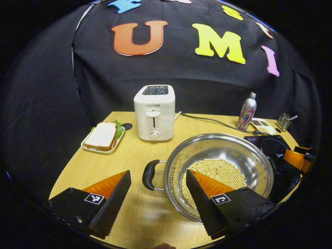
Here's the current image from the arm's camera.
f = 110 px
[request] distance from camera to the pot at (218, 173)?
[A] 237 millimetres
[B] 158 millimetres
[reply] A
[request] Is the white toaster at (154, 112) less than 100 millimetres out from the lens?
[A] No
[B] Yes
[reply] A
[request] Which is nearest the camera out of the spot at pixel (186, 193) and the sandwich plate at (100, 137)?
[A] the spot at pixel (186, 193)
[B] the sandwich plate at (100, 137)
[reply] A
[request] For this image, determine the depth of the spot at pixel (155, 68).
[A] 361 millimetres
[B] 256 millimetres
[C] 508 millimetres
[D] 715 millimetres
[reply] C
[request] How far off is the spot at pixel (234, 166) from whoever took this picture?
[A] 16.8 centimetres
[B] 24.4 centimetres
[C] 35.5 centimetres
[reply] B
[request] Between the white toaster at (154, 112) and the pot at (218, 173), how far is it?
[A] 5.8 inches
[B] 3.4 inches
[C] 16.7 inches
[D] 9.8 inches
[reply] D
